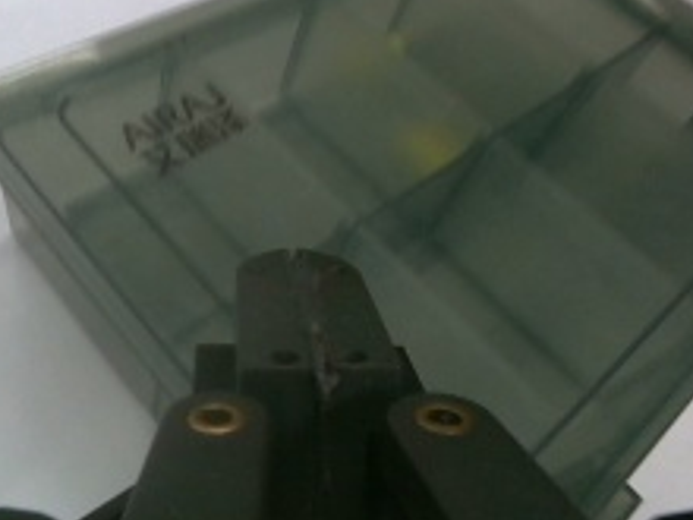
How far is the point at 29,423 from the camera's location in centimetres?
14.0

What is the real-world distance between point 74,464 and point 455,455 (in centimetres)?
10.1

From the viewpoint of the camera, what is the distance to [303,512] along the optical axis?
0.262ft

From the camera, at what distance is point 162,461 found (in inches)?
2.52

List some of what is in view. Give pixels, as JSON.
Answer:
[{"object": "lid", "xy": [177, 133]}]

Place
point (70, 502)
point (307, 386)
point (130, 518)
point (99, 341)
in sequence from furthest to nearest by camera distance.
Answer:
point (99, 341), point (70, 502), point (307, 386), point (130, 518)

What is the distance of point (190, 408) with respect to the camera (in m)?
0.07

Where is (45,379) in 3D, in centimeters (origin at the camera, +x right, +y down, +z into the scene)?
(-6.8, 2.7, 14.6)

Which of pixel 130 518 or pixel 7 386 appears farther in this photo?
pixel 7 386

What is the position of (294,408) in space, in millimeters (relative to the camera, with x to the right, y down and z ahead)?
(-6, 17, 79)

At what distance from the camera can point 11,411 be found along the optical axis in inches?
5.51

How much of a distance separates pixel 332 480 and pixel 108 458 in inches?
3.21

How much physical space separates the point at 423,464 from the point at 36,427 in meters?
0.11

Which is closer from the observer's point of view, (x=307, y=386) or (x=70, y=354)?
(x=307, y=386)

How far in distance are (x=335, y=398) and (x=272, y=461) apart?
10 millimetres

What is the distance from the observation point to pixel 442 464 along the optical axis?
0.07 metres

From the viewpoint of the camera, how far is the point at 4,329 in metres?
0.15

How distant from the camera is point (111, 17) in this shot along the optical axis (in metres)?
0.22
